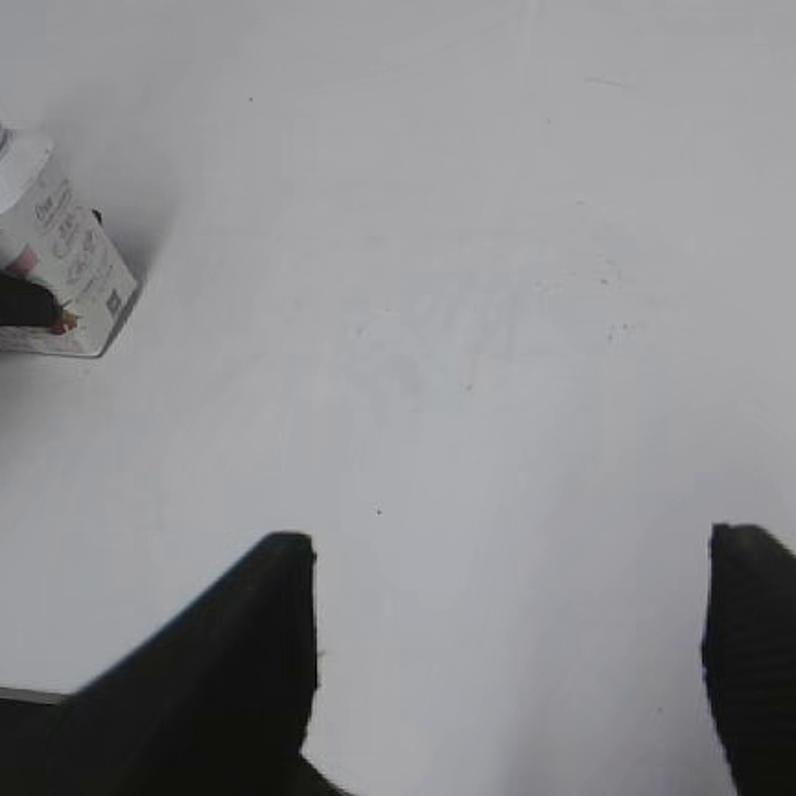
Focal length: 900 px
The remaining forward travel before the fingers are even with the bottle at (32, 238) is 30 centimeters.
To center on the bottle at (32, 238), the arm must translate left.
